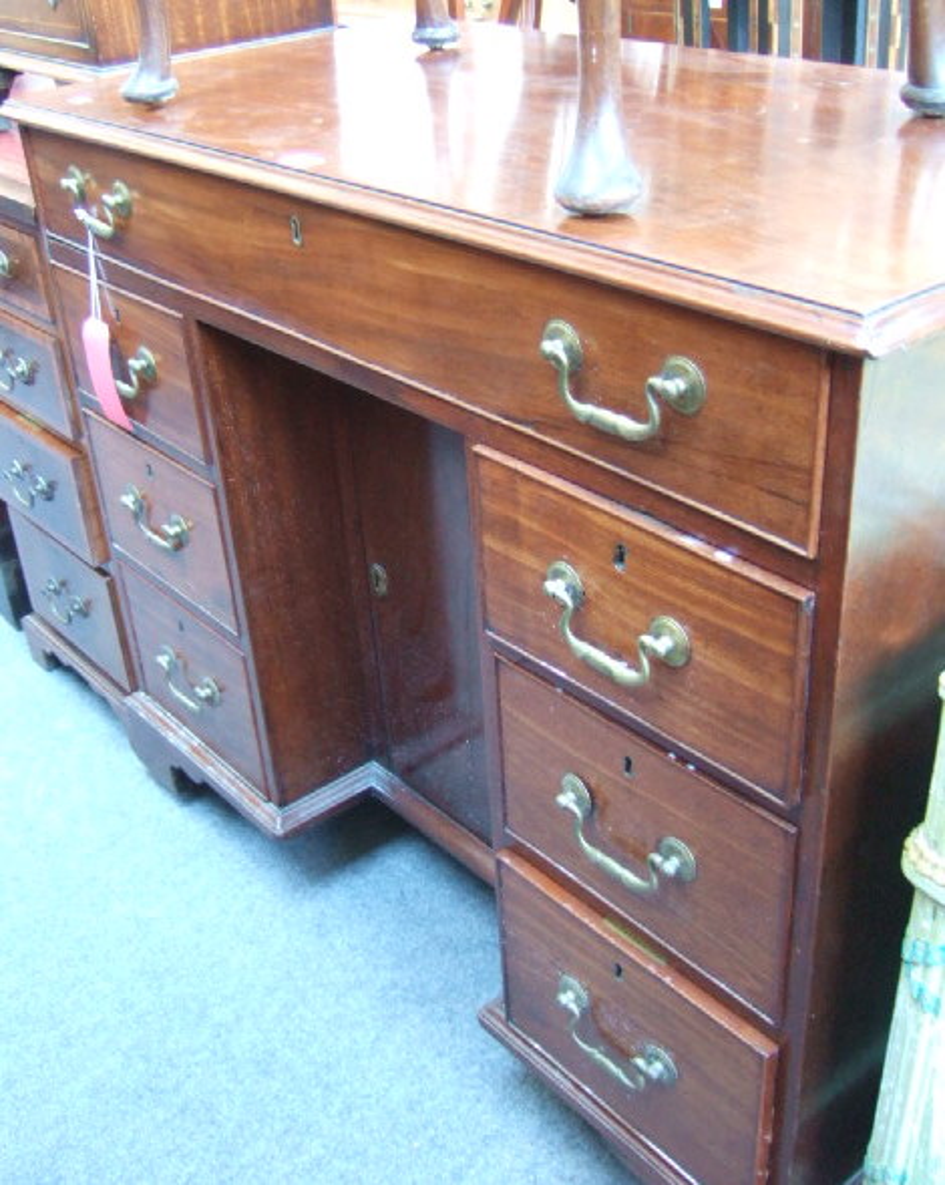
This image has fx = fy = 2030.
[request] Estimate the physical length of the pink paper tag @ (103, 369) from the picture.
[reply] 11 cm.
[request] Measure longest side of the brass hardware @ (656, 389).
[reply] 11 cm.
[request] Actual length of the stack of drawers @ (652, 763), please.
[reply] 64 cm.
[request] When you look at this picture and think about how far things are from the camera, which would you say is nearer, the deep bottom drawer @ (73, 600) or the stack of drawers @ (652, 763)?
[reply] The stack of drawers.
